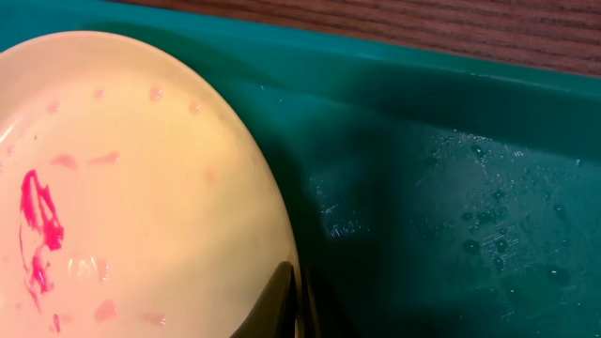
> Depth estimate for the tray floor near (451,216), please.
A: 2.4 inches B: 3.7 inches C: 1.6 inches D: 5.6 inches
B: 3.7 inches
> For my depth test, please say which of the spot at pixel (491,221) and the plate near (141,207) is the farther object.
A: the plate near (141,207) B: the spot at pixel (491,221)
A: the plate near (141,207)
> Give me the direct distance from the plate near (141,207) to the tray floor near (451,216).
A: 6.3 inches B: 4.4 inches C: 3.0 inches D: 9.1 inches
B: 4.4 inches
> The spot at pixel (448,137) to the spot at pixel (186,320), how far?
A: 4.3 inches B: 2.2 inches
A: 4.3 inches
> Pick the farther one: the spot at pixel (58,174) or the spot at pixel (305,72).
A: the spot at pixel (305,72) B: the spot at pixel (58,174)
B: the spot at pixel (58,174)
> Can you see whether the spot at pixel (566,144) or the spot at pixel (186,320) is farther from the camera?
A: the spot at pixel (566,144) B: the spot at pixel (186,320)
B: the spot at pixel (186,320)
